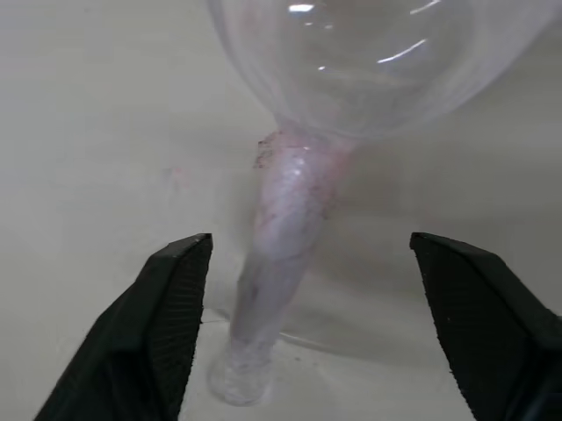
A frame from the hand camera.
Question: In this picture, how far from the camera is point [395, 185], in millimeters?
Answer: Approximately 96 mm.

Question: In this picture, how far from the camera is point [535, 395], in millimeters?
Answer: Approximately 60 mm.

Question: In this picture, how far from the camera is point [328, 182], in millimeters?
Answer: Approximately 96 mm.

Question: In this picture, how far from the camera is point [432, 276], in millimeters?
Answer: Approximately 89 mm.

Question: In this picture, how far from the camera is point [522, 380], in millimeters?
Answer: Approximately 62 mm.

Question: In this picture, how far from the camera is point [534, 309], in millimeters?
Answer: Approximately 64 mm.

